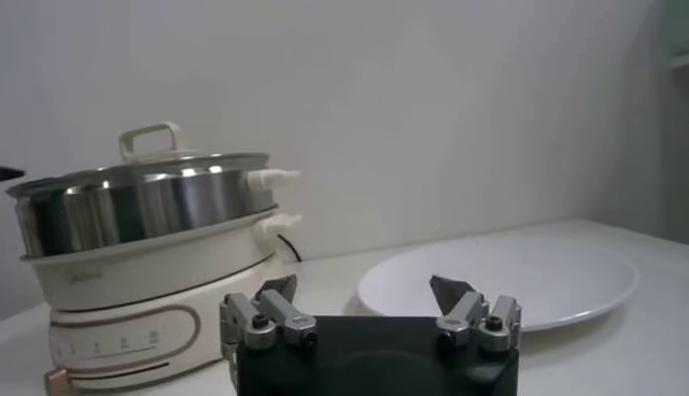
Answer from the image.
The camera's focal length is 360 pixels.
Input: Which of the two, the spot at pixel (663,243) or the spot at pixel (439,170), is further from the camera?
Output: The spot at pixel (439,170)
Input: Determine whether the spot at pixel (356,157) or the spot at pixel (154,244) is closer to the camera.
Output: The spot at pixel (154,244)
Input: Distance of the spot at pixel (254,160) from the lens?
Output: Roughly 427 millimetres
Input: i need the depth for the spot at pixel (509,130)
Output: Roughly 734 millimetres
